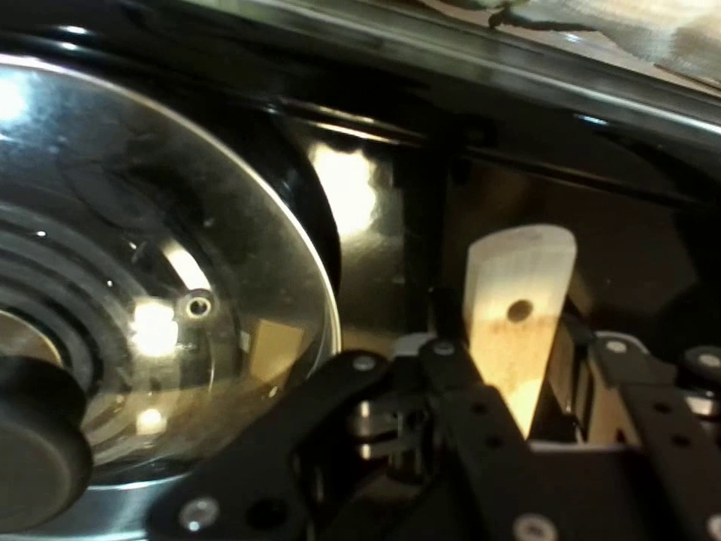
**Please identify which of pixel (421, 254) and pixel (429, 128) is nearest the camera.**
pixel (429, 128)

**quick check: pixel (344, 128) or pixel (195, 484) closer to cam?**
pixel (195, 484)

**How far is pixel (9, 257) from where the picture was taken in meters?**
0.213

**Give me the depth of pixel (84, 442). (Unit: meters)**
0.167

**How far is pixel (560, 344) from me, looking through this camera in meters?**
0.149

